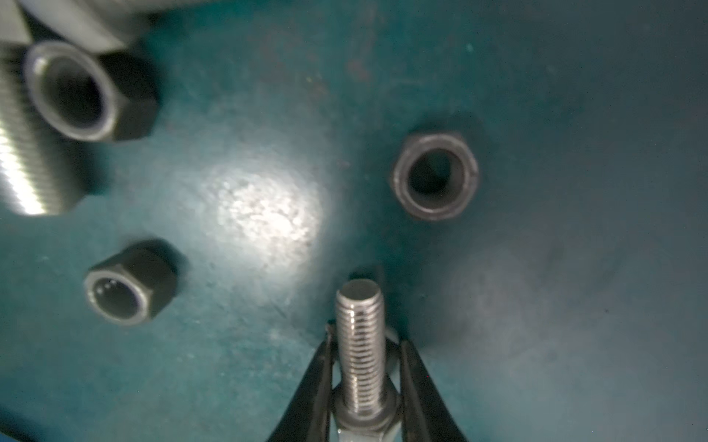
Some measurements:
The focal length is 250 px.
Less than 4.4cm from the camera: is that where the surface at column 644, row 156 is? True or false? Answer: false
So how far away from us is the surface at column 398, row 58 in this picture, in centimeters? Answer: 6.2
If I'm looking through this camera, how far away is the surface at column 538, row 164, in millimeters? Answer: 67
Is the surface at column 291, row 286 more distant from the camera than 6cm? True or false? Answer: true
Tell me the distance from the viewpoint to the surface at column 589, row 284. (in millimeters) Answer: 79
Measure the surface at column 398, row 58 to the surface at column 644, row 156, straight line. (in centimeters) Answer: 7.2
